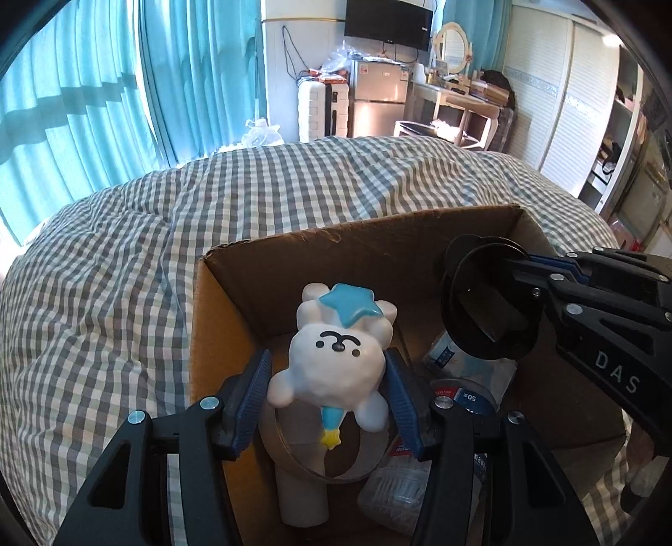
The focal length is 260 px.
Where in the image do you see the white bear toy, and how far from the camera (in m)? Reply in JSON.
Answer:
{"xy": [336, 357], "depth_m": 0.101}

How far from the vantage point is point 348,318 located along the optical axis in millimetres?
114

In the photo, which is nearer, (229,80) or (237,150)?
(237,150)

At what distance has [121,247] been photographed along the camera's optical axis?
252 mm

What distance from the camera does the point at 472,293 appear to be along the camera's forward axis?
12.2 centimetres

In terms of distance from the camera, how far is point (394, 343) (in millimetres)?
204

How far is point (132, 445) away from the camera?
48 millimetres

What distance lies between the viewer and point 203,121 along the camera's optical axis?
155.9cm

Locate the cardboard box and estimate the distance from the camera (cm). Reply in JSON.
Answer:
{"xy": [378, 252], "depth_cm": 15.5}

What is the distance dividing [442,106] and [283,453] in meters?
2.151

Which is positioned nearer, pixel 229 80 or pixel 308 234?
pixel 308 234

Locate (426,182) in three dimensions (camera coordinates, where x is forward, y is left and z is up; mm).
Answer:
(336, -147, 154)

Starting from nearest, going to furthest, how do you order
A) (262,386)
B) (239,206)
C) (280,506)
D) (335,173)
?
(262,386) → (280,506) → (239,206) → (335,173)

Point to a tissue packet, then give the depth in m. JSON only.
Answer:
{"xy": [466, 361], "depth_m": 0.169}

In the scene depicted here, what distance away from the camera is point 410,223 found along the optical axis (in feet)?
0.467

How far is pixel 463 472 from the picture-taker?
45 millimetres

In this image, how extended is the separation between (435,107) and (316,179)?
179.9 cm

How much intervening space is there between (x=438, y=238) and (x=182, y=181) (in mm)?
387

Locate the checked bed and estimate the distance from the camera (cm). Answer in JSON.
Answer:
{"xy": [126, 273], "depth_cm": 22.4}

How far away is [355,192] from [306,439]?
0.981 ft

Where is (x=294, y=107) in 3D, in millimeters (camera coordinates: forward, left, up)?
(1650, 242, 1404)
